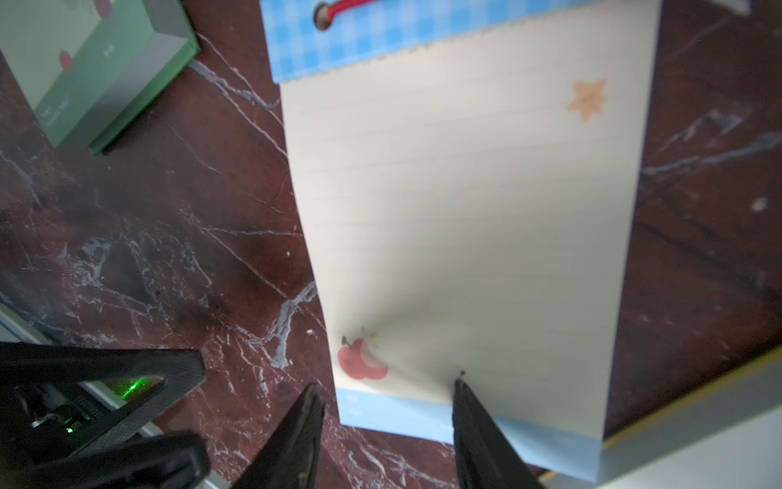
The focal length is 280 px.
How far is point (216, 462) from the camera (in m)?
0.190
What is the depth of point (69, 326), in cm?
20.8
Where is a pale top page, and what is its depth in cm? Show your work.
Pixel: (465, 146)
Edges: (422, 399), (473, 32)
Apparent size = sqrt((473 - 422)^2 + (399 - 32)^2) = 371 px
True size: about 10.6 cm
Distance from the camera = focal length * true size / apparent size = 280 * 10.6 / 371 = 8.0 cm
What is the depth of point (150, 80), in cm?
11.2
